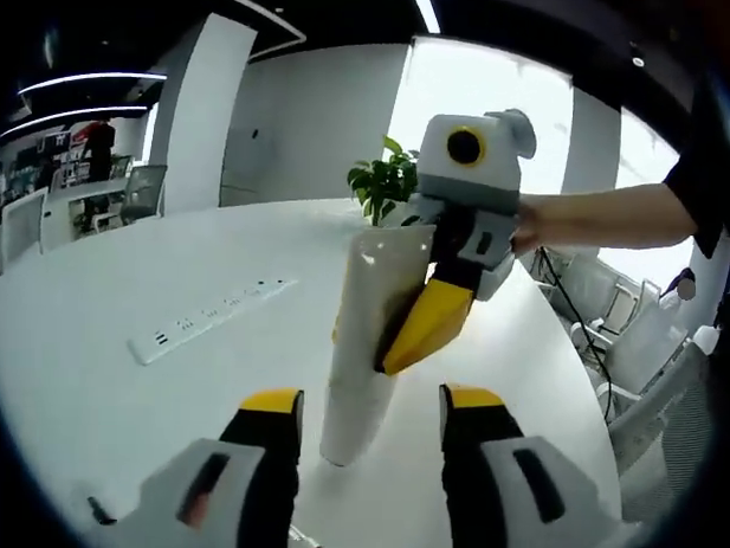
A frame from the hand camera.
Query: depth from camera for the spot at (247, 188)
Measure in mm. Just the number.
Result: 2956
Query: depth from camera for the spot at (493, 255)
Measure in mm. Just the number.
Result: 125
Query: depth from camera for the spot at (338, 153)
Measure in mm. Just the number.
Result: 2421
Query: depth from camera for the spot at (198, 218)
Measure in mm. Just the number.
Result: 659
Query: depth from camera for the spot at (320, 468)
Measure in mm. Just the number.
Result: 151
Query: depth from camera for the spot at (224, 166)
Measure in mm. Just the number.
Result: 2985
